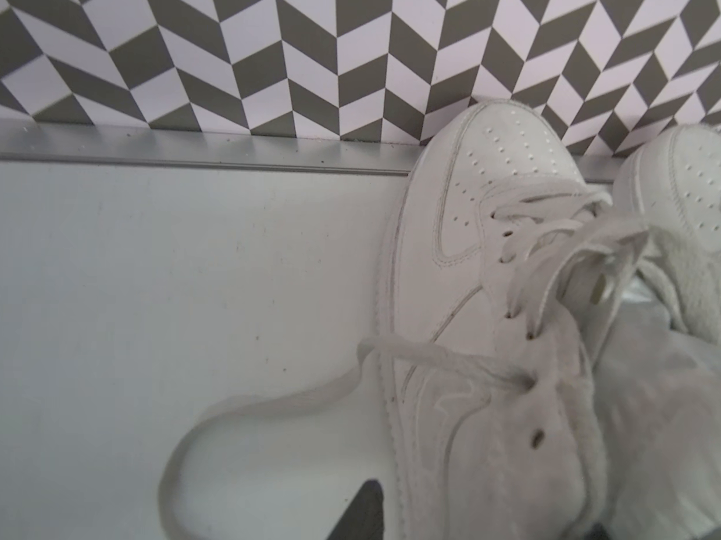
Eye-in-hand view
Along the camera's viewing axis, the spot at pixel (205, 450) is 17.5 centimetres out.
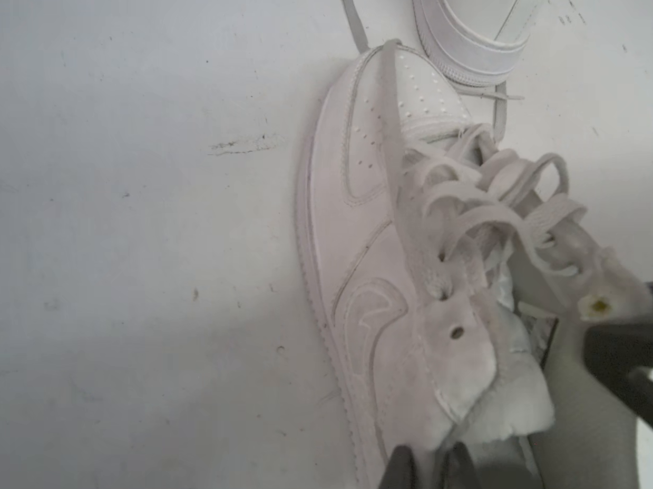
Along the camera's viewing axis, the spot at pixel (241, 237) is 19.9 centimetres out.
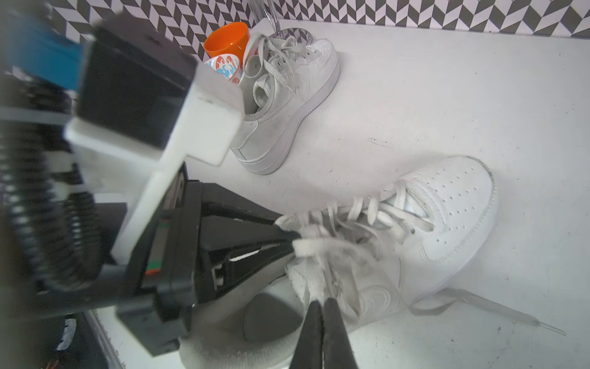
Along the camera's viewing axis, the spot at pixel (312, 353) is 6.3 centimetres out.
